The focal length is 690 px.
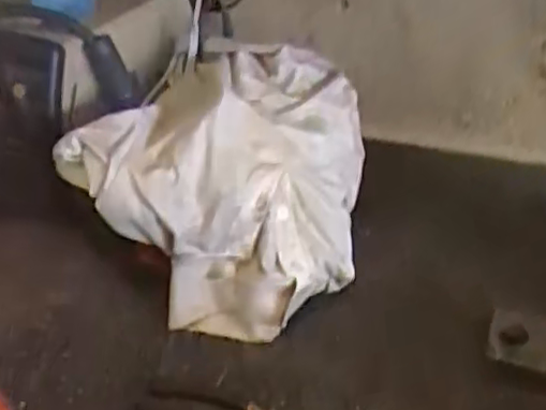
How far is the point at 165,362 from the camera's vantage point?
2.071 feet

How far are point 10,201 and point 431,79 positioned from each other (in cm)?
70.5

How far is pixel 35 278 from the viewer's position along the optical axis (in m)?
0.731

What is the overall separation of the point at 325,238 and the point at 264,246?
6.4cm

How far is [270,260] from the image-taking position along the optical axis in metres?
0.628

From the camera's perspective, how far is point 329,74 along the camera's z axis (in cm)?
74.1

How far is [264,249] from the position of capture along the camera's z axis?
0.630 m

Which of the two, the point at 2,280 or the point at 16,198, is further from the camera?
the point at 16,198

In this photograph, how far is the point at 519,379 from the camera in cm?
59.6

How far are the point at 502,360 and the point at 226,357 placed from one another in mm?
246

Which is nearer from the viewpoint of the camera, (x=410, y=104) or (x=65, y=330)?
(x=65, y=330)

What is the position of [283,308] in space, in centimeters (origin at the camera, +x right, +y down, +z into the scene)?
(1.0, 10.0, 66.6)

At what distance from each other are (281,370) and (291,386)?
0.019 m

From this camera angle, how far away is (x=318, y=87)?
2.366 ft

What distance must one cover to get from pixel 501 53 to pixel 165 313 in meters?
0.528

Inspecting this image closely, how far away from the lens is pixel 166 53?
76.7 cm

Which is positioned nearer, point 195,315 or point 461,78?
point 195,315

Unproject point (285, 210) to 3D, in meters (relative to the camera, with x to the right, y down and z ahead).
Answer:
(0.012, 0.005, 0.626)

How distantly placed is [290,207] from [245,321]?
12.9cm

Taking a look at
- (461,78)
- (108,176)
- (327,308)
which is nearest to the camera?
(108,176)

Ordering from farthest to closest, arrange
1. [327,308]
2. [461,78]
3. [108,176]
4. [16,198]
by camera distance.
[461,78] → [16,198] → [327,308] → [108,176]

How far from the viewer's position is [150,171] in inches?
24.24

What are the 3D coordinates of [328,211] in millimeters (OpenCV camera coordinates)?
(52, 7, 649)
